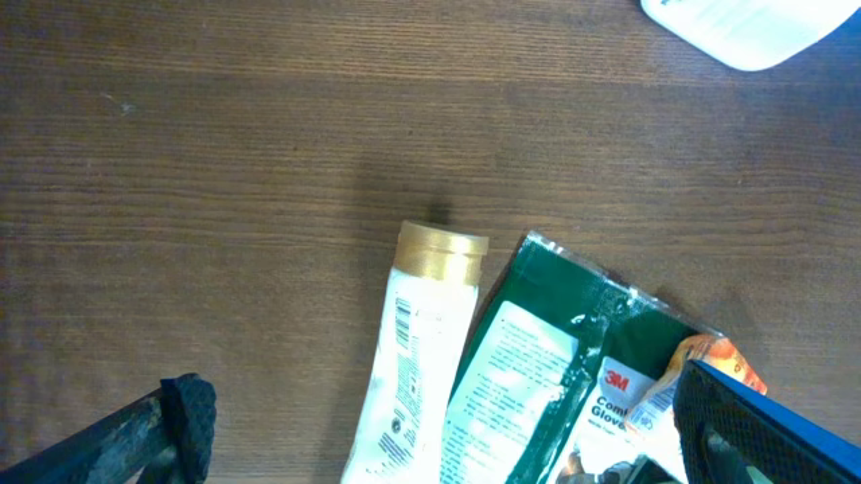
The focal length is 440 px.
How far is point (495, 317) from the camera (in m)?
0.265
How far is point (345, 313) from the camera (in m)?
0.268
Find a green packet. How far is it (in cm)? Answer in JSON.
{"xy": [538, 391], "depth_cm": 25.9}
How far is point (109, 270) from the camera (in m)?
0.265
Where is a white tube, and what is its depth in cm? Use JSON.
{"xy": [410, 391], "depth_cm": 22.2}
